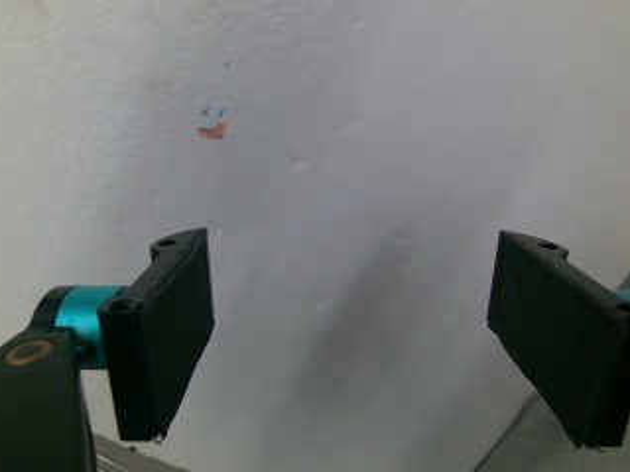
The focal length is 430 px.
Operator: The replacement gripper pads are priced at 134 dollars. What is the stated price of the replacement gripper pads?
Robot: The replacement gripper pads are priced at 134 dollars.
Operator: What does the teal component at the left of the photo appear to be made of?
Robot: The teal component appears to be made of metal.
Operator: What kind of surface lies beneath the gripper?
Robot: A plain white surface
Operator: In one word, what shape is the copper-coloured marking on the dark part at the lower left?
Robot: Ring
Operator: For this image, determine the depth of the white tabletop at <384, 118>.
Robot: 12.9 centimetres
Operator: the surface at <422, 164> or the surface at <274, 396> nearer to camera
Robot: the surface at <422, 164>
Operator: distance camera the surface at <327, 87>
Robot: 12.8 centimetres
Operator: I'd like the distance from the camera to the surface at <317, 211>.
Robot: 13.7 centimetres
